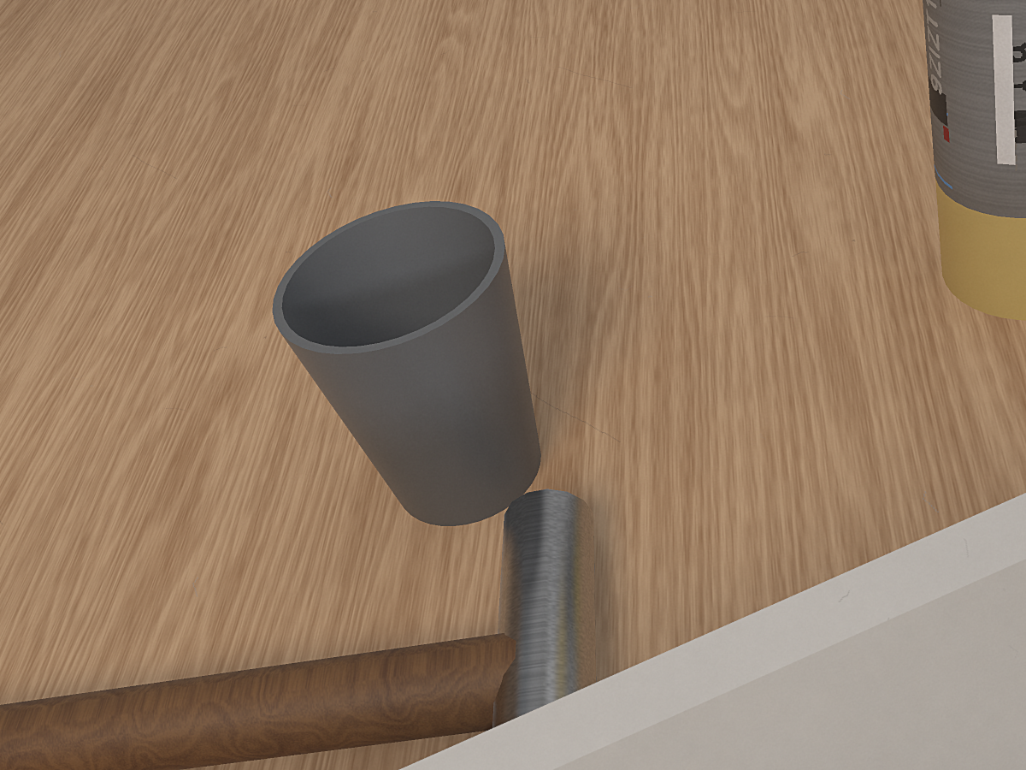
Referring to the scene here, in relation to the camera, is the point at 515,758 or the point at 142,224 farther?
the point at 142,224

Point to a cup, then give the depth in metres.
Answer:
(431, 379), 0.362 metres

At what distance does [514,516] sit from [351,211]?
243mm

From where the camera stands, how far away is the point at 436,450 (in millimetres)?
383

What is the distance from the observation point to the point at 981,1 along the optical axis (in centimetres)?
34.8

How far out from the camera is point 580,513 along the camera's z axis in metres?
0.372

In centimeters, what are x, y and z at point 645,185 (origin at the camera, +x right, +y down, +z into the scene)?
(5.4, -8.1, 52.8)

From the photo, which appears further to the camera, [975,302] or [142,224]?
[142,224]

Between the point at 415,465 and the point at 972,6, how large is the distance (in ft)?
0.666

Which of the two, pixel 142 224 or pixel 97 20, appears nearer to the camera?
pixel 142 224

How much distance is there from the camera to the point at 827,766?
217 mm

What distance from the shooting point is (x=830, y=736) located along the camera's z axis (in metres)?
0.212

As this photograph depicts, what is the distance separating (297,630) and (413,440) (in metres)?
0.071

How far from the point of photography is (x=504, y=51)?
65.3 cm

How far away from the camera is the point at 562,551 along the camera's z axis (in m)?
0.358

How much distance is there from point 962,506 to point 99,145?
51.1cm

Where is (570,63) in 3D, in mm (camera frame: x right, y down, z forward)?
(28, -155, 624)

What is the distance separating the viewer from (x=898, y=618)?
199 millimetres
